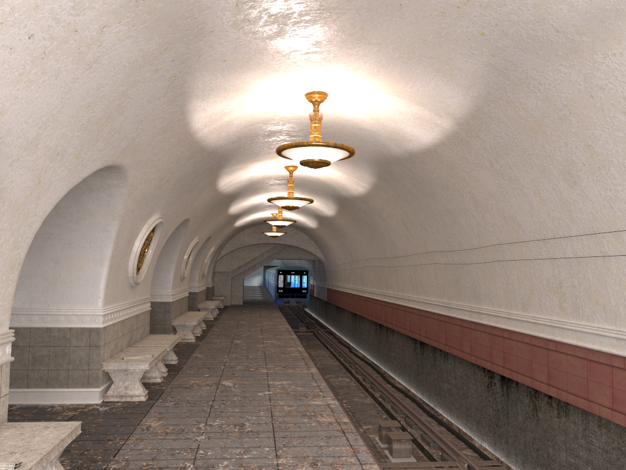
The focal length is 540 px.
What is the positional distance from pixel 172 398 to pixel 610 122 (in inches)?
241

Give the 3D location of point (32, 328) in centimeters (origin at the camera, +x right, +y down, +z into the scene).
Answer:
(-363, 121, 702)

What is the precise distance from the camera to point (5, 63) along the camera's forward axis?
3061 millimetres

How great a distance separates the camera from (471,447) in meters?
8.56

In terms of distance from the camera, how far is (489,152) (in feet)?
21.4

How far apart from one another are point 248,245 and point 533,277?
20.2m

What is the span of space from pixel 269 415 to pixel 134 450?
1806mm

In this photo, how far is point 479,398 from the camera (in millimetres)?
8876

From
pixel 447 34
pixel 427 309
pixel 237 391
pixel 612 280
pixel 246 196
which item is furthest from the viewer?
pixel 246 196

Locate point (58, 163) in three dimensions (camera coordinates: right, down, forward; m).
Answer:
(-2.08, -0.59, 4.43)

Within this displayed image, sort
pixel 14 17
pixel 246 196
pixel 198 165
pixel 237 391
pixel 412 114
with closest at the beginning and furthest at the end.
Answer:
pixel 14 17 → pixel 412 114 → pixel 237 391 → pixel 198 165 → pixel 246 196

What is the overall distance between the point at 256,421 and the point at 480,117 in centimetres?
429

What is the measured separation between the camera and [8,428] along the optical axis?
4.19 metres

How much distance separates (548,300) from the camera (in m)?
6.63

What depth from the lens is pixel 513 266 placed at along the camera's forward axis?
7424mm

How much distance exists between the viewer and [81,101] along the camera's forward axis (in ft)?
13.5

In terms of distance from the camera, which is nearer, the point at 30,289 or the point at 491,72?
the point at 491,72

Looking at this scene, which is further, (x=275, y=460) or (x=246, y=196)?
(x=246, y=196)

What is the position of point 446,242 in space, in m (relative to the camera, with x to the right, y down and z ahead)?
(2.37, 0.14, 9.62)

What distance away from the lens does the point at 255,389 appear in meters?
8.01

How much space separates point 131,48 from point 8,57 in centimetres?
113

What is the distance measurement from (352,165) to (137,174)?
195 inches
